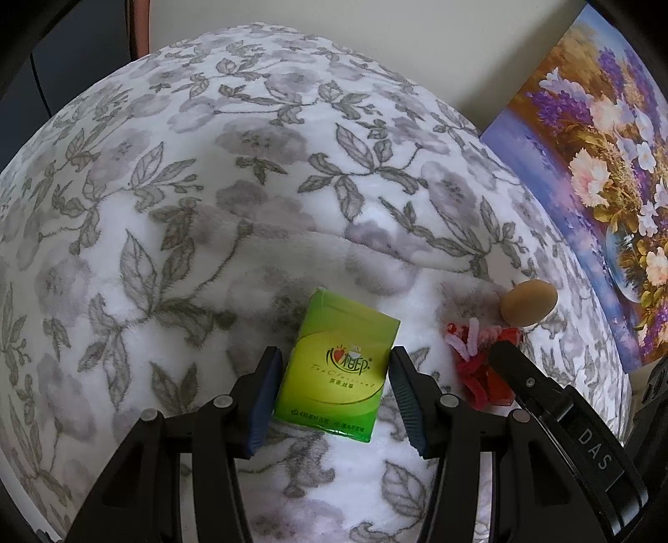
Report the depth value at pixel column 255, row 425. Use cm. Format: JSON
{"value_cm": 6.9}

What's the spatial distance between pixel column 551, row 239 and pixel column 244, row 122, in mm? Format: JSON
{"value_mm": 378}

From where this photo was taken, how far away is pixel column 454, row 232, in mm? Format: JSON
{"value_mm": 190}

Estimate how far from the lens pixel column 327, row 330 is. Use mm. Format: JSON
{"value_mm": 112}

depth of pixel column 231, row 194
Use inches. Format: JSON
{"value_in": 6.0}

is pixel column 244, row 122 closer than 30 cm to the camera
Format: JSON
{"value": true}

